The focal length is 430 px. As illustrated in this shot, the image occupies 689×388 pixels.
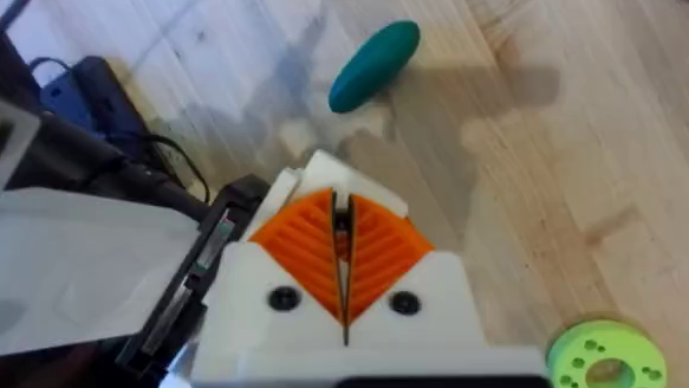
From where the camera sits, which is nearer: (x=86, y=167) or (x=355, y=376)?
(x=355, y=376)

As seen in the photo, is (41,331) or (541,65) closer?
(41,331)

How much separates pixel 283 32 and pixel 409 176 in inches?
6.26

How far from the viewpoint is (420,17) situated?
339mm

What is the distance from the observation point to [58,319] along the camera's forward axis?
0.506 ft

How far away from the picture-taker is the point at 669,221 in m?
0.352

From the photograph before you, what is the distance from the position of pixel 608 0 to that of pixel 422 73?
0.145m

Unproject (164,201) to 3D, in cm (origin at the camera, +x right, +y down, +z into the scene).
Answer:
(-8.7, 0.4, 20.9)

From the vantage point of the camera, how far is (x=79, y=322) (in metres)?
0.162

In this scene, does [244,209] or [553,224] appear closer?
[244,209]

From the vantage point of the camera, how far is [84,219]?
0.149m

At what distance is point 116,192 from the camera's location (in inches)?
8.00

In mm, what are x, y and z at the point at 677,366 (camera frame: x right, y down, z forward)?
(286, 148, 378)

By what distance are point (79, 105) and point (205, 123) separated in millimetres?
110

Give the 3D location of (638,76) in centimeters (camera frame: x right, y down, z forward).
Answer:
(22.5, -9.0, 33.2)

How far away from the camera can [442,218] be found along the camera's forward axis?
1.217 ft

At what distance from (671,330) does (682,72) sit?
0.698 feet

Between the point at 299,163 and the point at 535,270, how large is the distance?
0.221 meters

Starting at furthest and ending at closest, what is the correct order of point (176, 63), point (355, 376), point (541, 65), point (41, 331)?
1. point (176, 63)
2. point (541, 65)
3. point (41, 331)
4. point (355, 376)

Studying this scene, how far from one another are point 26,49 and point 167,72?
133 millimetres

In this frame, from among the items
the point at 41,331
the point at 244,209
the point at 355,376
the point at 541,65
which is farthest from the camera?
the point at 541,65

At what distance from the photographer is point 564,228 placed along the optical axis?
0.362m

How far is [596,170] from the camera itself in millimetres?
350
